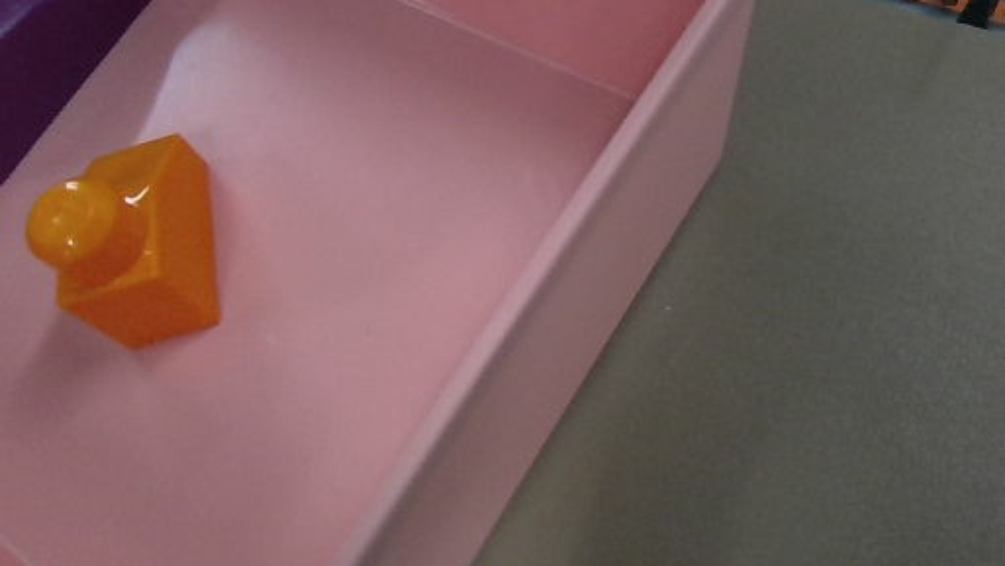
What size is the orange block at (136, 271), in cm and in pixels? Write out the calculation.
True size ~ 6.3 cm
Edges: (104, 156), (155, 339)
Apparent size = sqrt((155 - 104)**2 + (339 - 156)**2) = 190 px
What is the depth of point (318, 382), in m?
0.274
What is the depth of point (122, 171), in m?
0.283
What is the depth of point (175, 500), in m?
0.265
